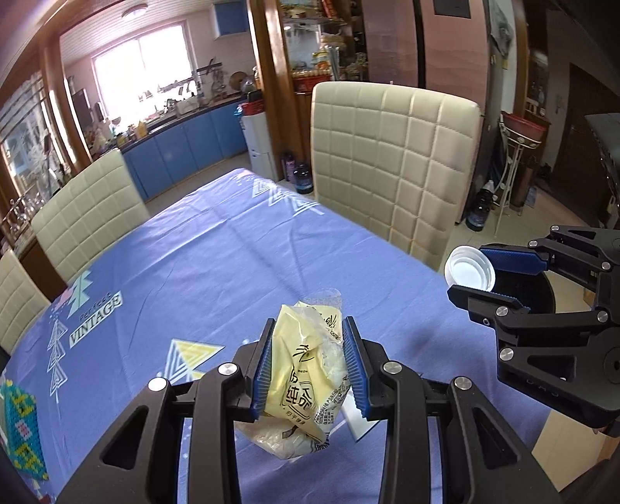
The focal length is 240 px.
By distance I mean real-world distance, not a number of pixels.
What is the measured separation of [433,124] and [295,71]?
1.552m

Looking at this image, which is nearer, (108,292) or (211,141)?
(108,292)

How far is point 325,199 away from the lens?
0.647 meters

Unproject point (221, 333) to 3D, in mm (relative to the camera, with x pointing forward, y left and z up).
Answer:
(262, 106, -83)

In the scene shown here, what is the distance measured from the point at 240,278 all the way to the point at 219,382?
260 millimetres

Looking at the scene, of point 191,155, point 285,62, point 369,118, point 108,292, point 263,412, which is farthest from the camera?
point 191,155

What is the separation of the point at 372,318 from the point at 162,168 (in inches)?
119.23

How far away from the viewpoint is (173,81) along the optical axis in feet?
6.660

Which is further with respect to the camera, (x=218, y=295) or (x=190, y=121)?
(x=190, y=121)

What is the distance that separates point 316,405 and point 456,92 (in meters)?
1.516

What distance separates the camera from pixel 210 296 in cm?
30.1

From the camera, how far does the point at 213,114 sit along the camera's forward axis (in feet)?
7.702

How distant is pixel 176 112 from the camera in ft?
7.603

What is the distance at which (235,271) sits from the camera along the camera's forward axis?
32.5 centimetres

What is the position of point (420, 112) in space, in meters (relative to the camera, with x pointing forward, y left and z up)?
(0.329, -0.196, 0.270)

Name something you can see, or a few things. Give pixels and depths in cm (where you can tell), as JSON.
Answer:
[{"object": "white card", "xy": [359, 421]}, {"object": "crumpled yellow wrapper", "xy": [306, 372], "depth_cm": 9.5}, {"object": "black bin", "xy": [543, 289]}, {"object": "bench", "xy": [217, 251], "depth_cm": 36.1}, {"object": "colourful block model", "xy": [21, 430]}, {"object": "white cap", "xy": [470, 273], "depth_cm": 14.4}]

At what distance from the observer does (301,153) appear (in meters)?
1.780

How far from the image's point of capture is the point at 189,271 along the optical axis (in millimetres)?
339
